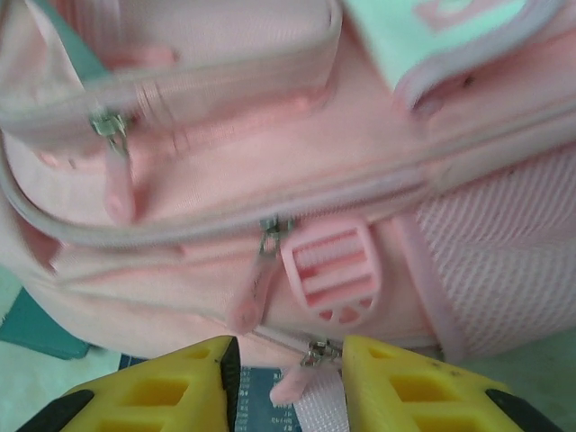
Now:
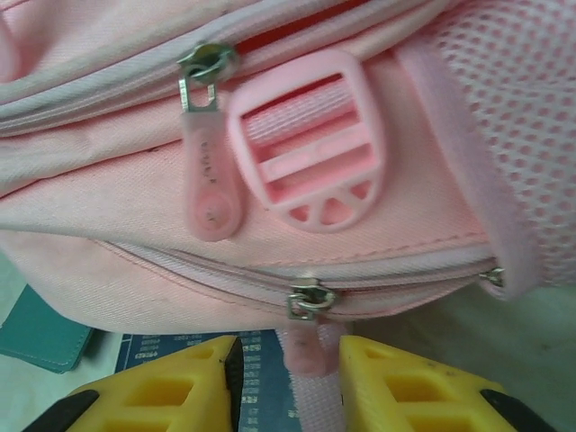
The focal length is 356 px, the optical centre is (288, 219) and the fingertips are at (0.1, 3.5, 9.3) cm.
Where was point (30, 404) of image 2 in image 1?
[33, 385]
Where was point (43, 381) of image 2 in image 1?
[48, 365]
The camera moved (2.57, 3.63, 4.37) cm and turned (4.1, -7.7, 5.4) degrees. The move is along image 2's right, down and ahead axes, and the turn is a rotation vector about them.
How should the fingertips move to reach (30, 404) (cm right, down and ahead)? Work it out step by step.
Match in image 1: (33, 385)
Lens distortion: small
With the camera's turn undone = (33, 385) rotated by (-4.1, 7.7, -5.4) degrees = (108, 423)
Parallax in x = 108 - 30 = 78 px
Pixels from centre = 108 - 288 = -180 px
Depth = (focal length * move right - pixels from centre * move ahead) / parallax = (356 * 2.57 - (-180) * 4.37) / 78 = (914.92 - (-786.6)) / 78 = 1701.52 / 78 = 21.8 cm
Right of the camera ~ -16.0 cm
Down from the camera ~ 11.5 cm
Offset = (right, down, depth) - fingertips = (-16.0, 11.5, 21.8) - (0.1, 3.5, 9.3) = (-16.1, 8.0, 12.5) cm
Between the fingers? no
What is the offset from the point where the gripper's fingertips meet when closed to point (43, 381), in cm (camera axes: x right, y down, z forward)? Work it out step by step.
Match in image 1: (48, 365)
Lens distortion: small
With the camera's turn undone = (48, 365) rotated by (-4.1, 7.7, -5.4) degrees = (120, 403)
Parallax in x = 120 - 43 = 77 px
Pixels from centre = 120 - 288 = -168 px
Depth = (focal length * move right - pixels from centre * move ahead) / parallax = (356 * 2.57 - (-168) * 4.37) / 77 = (914.92 - (-734.16)) / 77 = 1649.08 / 77 = 21.4 cm
Right of the camera ~ -14.9 cm
Down from the camera ~ 9.9 cm
Offset = (right, down, depth) - fingertips = (-14.9, 9.9, 21.4) - (0.1, 3.5, 9.3) = (-15.0, 6.4, 12.1) cm
Between the fingers? no
